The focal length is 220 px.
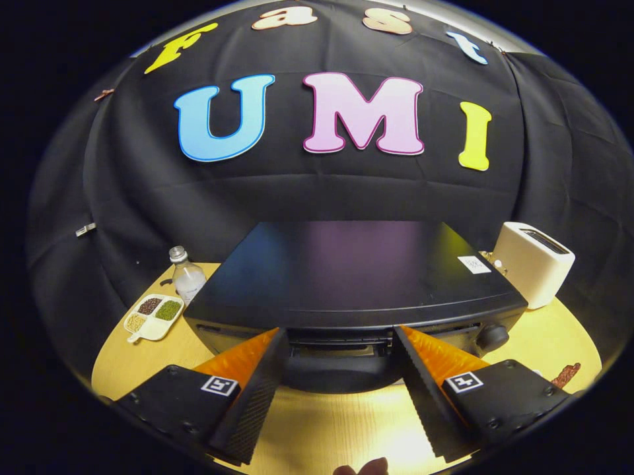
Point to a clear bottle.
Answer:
(186, 274)

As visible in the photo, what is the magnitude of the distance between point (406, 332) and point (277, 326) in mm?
91

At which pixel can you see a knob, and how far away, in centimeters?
(493,336), 13.0 centimeters

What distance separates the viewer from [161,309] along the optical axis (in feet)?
1.19

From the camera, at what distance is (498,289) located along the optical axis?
5.75 inches

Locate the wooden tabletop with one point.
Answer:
[331,429]

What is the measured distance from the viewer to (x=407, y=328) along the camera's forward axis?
0.419ft

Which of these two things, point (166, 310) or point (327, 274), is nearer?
point (327, 274)

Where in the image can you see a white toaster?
(533, 262)

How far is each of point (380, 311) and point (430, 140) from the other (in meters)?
0.64

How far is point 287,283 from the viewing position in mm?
187

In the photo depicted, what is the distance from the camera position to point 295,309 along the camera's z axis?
156 mm

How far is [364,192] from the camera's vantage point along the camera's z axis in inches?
24.29

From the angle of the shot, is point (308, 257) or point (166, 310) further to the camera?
point (166, 310)

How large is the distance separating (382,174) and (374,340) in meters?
0.56

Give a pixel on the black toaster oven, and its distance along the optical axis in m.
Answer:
(358, 277), 0.189 m

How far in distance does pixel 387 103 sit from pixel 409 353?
67.2cm

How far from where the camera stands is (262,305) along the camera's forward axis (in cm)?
16.2

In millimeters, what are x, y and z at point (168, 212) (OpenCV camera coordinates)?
(-517, -103, 615)

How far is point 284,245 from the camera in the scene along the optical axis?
0.26 m

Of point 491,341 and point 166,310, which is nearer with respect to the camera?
point 491,341

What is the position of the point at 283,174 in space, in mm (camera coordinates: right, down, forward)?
(-98, -207, 593)
